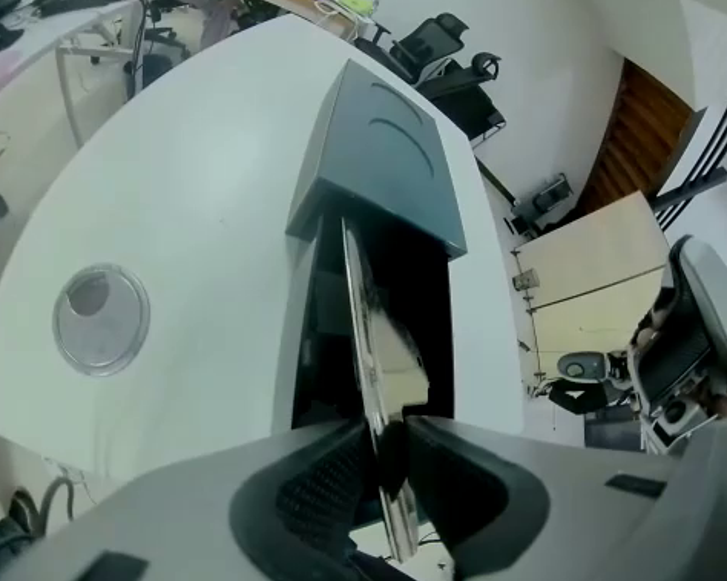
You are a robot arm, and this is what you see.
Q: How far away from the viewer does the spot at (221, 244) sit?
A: 142 millimeters
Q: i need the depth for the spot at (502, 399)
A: 300 millimeters
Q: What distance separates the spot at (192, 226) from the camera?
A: 136 millimeters
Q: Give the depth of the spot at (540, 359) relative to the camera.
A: 2604 millimeters
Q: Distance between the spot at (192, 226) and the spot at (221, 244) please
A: 24 millimeters
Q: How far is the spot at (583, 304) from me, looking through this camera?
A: 2293 millimeters
